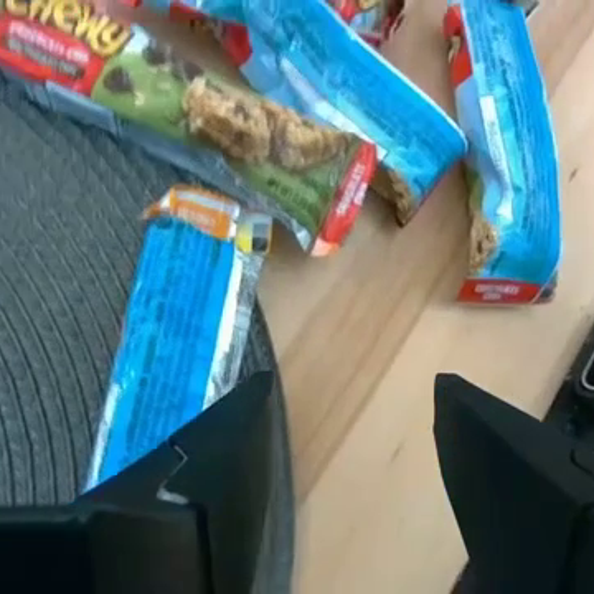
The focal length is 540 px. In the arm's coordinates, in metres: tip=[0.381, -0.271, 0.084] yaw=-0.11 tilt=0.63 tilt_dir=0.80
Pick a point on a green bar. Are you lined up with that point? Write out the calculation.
Green bar: at (179, 101)
Going straight down, the gripper lands at: (257, 387)
Gap right in the image ≈ -0.031 m
Gap up in the image ≈ 0.078 m
Image right, in the arm's axes = (cos(yaw), sin(yaw)) = (cos(-0.11), sin(-0.11)) = (0.994, -0.110)
Image up, in the arm's axes = (-sin(yaw), cos(yaw)) = (0.110, 0.994)
Move = gap right * image right + gap up * image up = -0.031 * (0.994, -0.110) + 0.078 * (0.110, 0.994) = (-0.022, 0.081) m
Target = tip + move = (0.381, -0.271) + (-0.022, 0.081) = (0.359, -0.190) m
Distance to move = sqrt((-0.022)^2 + 0.081^2) = 0.084 m
Lined up (within 0.02 m)? 0.084 >= 0.02, so no
